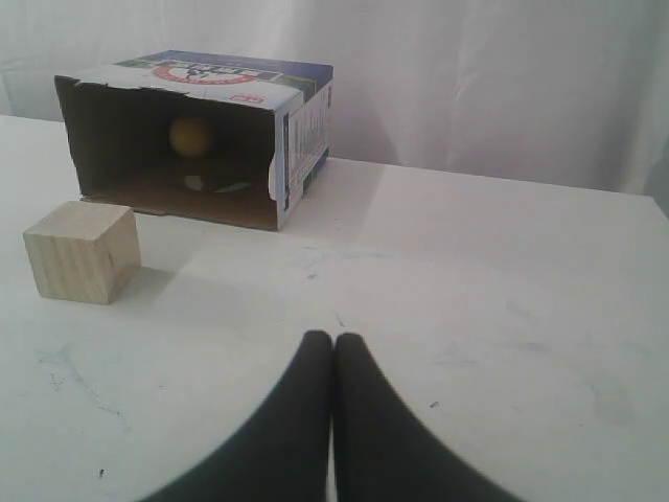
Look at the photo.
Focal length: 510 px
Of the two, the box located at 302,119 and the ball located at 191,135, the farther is the ball.
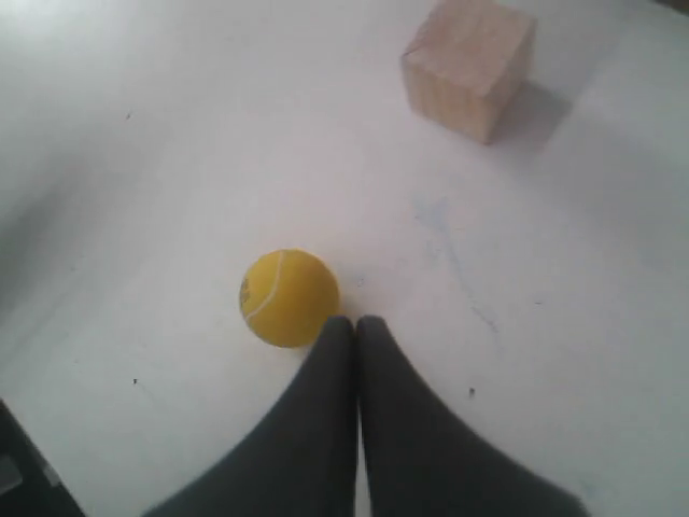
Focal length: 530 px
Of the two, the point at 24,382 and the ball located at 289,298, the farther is the point at 24,382.
